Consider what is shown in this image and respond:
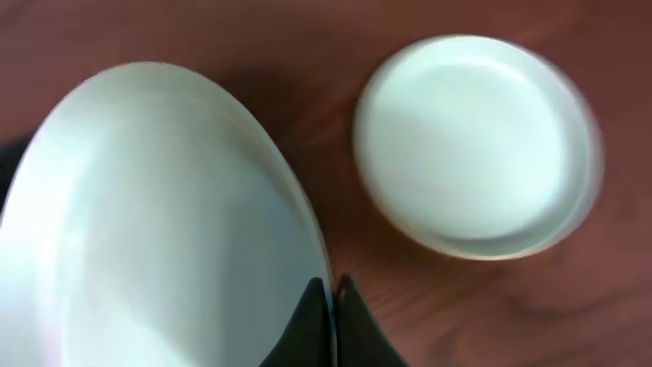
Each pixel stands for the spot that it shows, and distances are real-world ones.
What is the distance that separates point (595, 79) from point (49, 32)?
0.511m

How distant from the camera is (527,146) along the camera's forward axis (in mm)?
281

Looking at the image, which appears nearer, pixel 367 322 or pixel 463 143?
pixel 367 322

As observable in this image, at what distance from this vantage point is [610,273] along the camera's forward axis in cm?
25.6

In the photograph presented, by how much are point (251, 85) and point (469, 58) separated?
19.5 centimetres

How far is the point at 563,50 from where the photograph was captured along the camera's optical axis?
31.0 cm

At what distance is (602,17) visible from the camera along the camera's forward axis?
32.1cm

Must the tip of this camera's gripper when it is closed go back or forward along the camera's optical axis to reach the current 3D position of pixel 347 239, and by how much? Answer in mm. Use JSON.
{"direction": "forward", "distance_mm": 166}

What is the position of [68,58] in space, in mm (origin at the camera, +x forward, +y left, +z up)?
(301, 234, 114)

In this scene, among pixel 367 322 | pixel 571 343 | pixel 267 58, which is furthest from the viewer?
pixel 267 58

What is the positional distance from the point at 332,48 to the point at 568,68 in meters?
0.221

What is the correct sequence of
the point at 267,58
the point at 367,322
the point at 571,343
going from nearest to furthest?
the point at 367,322 < the point at 571,343 < the point at 267,58

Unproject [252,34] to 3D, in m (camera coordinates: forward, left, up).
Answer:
(0.311, 0.067, 0.140)

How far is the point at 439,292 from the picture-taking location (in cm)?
25.0

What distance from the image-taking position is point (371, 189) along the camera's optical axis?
0.271 meters

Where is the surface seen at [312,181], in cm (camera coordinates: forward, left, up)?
(27.2, 0.9, 0.0)

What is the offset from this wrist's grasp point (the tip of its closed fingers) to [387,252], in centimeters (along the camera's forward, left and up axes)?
(16.3, -5.1, -2.0)

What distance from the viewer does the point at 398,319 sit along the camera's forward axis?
0.245 meters

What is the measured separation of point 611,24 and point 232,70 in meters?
0.366

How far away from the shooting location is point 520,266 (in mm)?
257

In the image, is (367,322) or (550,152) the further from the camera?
(550,152)

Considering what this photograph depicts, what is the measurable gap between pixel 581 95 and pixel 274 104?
0.278m

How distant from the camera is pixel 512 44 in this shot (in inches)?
12.26

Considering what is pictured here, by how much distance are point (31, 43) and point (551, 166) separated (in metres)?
0.479

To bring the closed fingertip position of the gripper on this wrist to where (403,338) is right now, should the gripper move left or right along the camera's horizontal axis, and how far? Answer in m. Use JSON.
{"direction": "right", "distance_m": 0.060}

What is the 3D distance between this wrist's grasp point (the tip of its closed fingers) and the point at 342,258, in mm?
164
